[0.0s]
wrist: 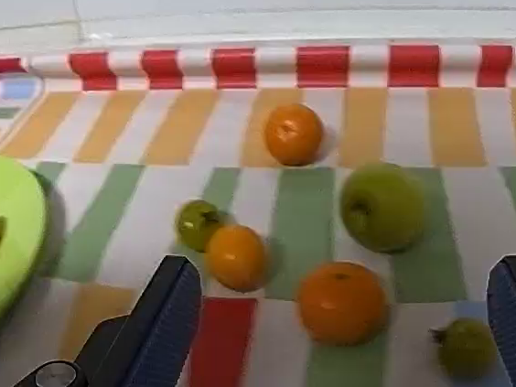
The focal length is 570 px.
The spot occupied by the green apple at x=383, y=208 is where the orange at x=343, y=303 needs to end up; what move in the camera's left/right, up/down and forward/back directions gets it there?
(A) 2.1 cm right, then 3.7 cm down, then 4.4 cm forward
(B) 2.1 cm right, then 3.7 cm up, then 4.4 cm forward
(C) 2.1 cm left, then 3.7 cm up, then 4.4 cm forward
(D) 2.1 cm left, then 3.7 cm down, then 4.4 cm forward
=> (B)
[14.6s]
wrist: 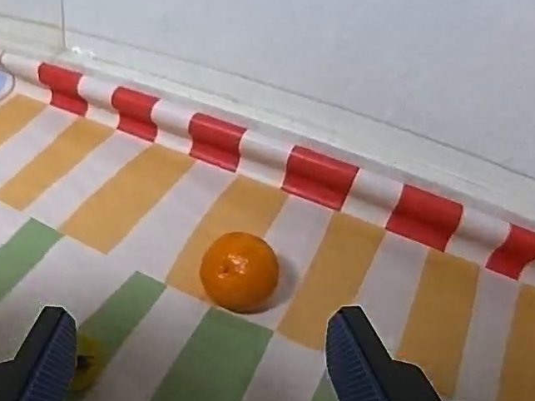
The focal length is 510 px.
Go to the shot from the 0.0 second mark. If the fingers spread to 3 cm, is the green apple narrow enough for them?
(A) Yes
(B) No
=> (B)
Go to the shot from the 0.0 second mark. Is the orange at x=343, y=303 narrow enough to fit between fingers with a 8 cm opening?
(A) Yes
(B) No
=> (A)
